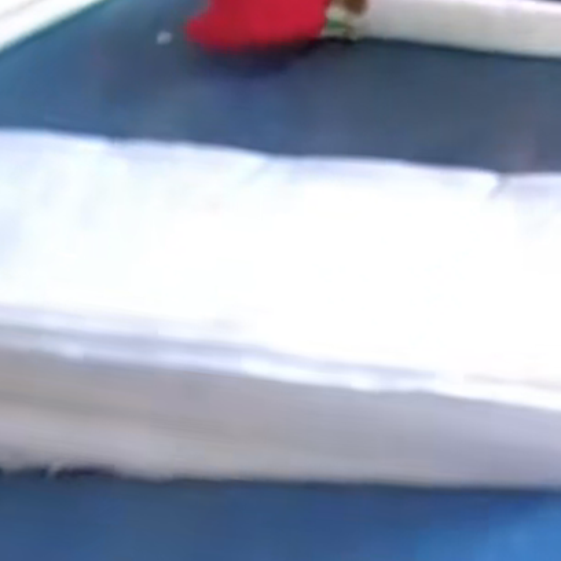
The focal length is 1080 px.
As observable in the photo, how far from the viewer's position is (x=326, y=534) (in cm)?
41.0

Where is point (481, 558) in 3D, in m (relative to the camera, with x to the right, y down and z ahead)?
(0.073, 0.100, 0.394)

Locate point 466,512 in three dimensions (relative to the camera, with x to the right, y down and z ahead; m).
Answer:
(0.071, 0.087, 0.411)

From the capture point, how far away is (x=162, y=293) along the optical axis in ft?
1.324

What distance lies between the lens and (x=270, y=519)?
417mm

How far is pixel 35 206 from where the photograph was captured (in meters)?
0.442

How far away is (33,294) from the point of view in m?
0.403

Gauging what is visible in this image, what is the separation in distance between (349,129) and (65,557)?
0.804 feet

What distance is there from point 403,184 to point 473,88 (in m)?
0.139

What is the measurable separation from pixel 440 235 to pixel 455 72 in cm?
17.1

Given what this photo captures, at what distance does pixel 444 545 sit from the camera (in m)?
0.400

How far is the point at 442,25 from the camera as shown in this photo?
557 mm

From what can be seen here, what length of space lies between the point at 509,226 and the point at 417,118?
0.449 ft

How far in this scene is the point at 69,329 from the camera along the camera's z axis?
0.396 meters

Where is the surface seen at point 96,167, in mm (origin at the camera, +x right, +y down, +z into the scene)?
(-76, -48, 452)

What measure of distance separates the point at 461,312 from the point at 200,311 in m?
0.096

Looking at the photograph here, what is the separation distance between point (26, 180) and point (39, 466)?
117mm

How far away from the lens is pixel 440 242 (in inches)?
16.40
